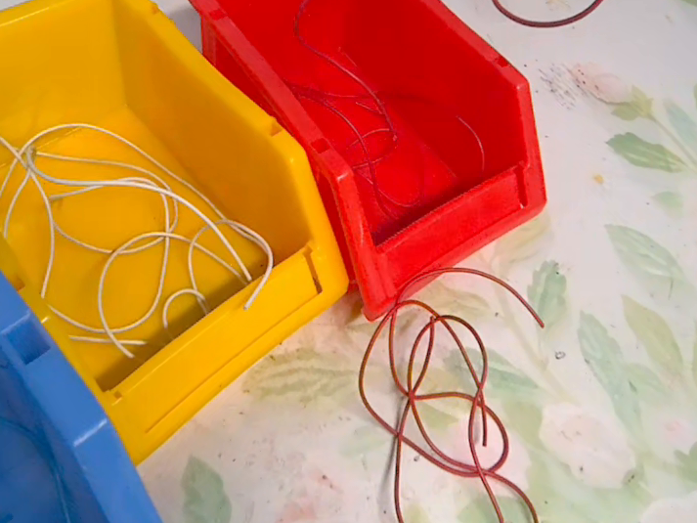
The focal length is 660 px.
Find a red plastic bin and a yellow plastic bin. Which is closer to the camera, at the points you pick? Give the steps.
Red plastic bin: pixel (428, 168), depth ≈ 37.7 cm
Yellow plastic bin: pixel (83, 54), depth ≈ 32.2 cm
Depths: 32.2 < 37.7
Answer: yellow plastic bin
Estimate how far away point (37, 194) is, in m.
0.32
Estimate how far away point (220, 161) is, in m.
0.31
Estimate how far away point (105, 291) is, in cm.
29.8
